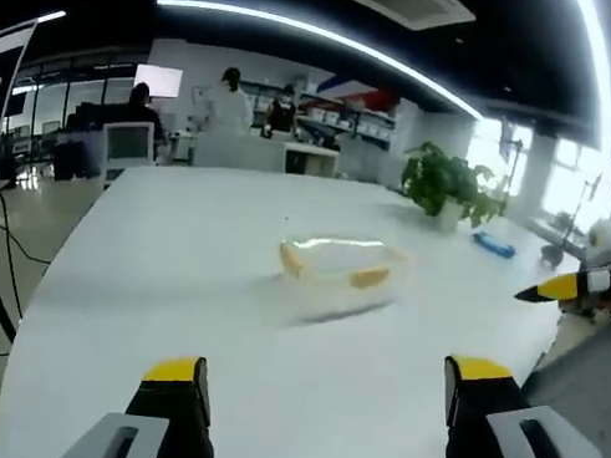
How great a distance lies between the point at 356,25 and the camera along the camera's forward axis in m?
2.924

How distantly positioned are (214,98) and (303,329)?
2.426 m

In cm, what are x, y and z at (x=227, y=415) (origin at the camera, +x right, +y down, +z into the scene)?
(-7.2, 16.0, 18.1)

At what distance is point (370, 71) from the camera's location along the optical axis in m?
4.710

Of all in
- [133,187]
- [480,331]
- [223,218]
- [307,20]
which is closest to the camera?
[480,331]

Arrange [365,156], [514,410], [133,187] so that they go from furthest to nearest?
[365,156] → [133,187] → [514,410]

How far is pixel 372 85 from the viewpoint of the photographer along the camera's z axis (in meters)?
5.276

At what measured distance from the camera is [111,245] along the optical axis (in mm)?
378

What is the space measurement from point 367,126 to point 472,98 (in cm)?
242.4

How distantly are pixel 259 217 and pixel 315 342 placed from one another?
0.401m

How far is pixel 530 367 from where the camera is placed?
25.2 cm

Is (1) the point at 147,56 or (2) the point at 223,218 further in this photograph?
(1) the point at 147,56

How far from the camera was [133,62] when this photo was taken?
3.410m

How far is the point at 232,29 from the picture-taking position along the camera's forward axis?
3.580m

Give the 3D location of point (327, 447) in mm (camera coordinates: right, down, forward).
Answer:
(14, 184, 166)

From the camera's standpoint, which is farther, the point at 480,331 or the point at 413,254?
the point at 413,254

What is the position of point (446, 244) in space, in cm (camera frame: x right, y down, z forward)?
(42.9, 4.6, 72.7)

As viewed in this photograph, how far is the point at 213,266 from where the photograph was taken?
1.309 feet

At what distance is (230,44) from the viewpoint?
409.0cm

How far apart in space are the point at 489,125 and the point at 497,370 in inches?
240.55

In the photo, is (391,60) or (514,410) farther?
(391,60)

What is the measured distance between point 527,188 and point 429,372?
5.137 meters
